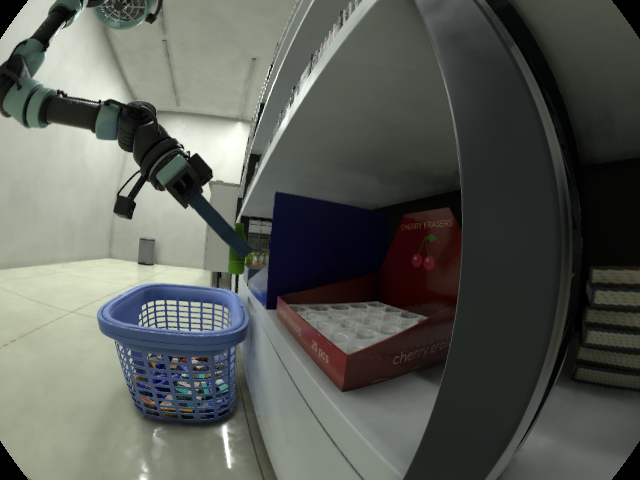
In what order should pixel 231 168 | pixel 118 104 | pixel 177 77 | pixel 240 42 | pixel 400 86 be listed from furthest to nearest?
1. pixel 231 168
2. pixel 177 77
3. pixel 240 42
4. pixel 118 104
5. pixel 400 86

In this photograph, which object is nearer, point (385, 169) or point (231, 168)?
point (385, 169)

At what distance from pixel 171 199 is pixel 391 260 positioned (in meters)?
3.440

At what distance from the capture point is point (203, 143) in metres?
2.999

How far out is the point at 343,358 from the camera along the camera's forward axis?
12.0 cm

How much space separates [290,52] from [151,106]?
1.003 ft

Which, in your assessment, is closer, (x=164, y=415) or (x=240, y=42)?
(x=164, y=415)

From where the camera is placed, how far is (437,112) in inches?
6.42

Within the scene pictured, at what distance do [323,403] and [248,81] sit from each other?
311.8 centimetres

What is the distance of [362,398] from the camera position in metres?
0.109

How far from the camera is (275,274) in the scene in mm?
306

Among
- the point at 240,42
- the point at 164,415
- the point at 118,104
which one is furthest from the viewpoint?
the point at 240,42

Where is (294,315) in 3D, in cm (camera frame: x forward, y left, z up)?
(20.7, 2.4, -7.2)

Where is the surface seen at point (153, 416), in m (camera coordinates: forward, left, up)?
(0.263, 0.327, -0.347)

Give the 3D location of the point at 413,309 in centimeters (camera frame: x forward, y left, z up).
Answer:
(26.3, -11.9, -8.8)

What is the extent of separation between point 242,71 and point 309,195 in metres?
2.666

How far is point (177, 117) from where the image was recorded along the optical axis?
280.1 centimetres

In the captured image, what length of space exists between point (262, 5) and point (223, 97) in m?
1.671

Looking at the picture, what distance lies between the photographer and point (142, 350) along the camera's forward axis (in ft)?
0.865

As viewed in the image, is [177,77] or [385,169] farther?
[177,77]

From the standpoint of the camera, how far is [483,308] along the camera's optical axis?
0.034 metres

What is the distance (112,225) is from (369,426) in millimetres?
3909

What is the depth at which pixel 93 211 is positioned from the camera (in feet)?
6.083
